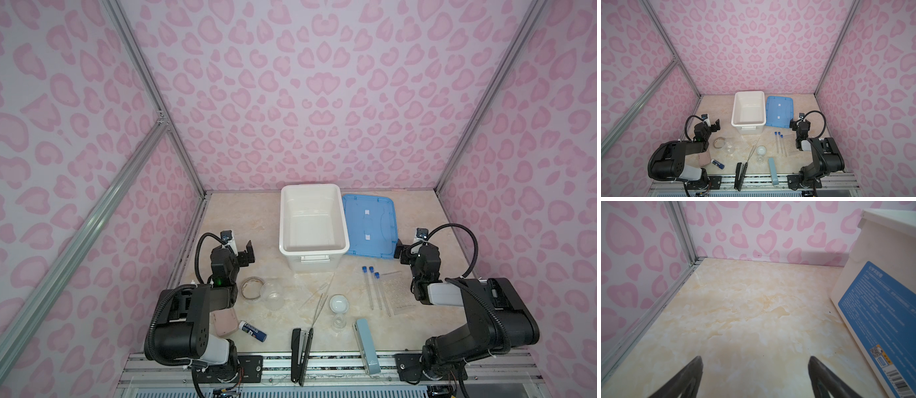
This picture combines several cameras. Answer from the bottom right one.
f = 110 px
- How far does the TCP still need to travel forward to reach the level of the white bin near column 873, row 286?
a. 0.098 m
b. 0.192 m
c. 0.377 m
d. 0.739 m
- a
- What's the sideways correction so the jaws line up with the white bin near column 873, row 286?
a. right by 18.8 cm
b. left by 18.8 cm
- a
